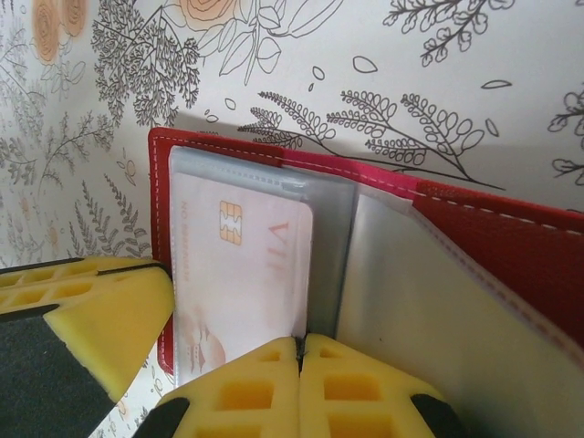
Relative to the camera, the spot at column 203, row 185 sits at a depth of eleven centimetres.
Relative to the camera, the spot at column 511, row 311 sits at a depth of seven centimetres.
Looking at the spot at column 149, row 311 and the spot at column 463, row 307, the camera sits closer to the spot at column 463, row 307.
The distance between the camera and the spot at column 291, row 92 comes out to ten centimetres.
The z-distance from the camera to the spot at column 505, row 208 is six centimetres.
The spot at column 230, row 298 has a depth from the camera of eleven centimetres.
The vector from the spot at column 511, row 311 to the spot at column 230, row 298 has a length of seven centimetres.
